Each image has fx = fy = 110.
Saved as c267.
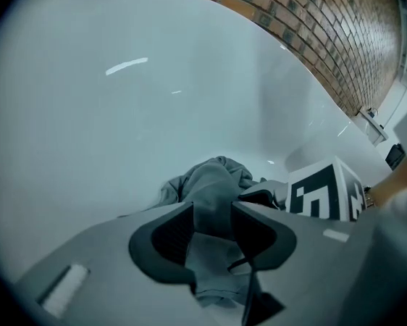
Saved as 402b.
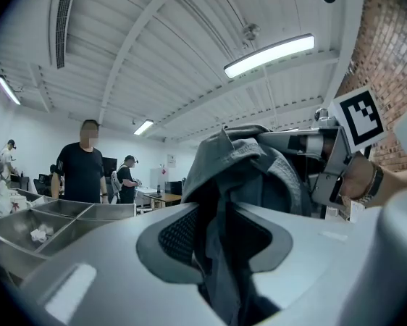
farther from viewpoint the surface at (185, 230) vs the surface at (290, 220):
the surface at (185, 230)
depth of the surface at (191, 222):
8.7 centimeters
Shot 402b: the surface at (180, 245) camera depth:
7.5 centimeters
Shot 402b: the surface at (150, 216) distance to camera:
6.9 centimeters
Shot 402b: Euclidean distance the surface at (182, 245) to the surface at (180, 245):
0.2 centimeters
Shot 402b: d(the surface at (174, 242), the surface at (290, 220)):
7.6 centimeters
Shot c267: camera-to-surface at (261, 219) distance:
6.8 centimeters
